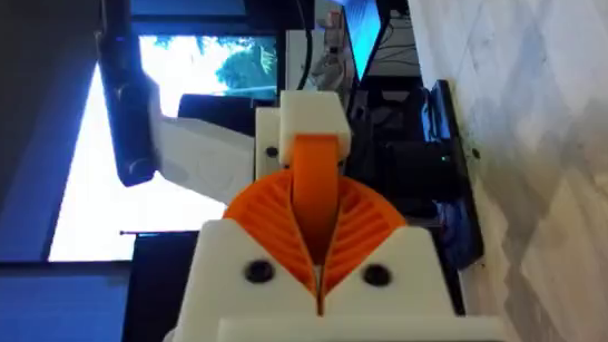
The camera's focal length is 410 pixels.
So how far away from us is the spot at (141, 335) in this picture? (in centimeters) 175.4 centimeters.
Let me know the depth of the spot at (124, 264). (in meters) 2.372 meters.
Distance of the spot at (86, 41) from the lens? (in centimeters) 301.5 centimeters.
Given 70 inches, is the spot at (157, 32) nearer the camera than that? No.
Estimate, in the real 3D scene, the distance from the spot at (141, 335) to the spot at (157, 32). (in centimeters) 234.1 centimeters.
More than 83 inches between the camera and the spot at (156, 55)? Yes.
